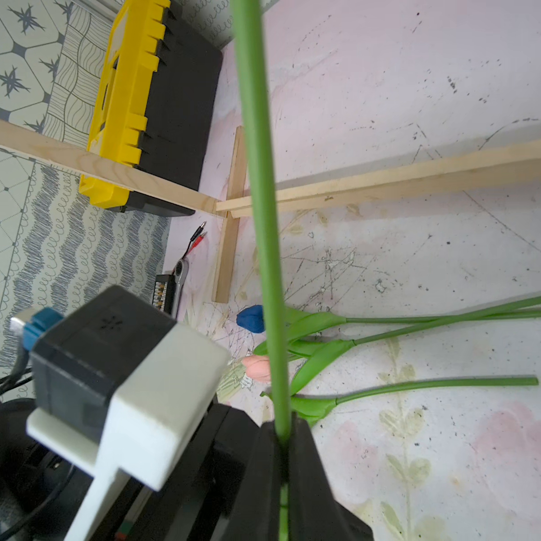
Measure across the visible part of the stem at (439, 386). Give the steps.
Real size: about 16.2 cm
Edges: (339, 396), (536, 377)
Size in pixels = sqrt((536 - 339)^2 + (396 - 377)^2) = 198 px
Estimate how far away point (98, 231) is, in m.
0.640
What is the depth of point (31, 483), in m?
0.139
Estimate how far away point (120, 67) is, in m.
0.502
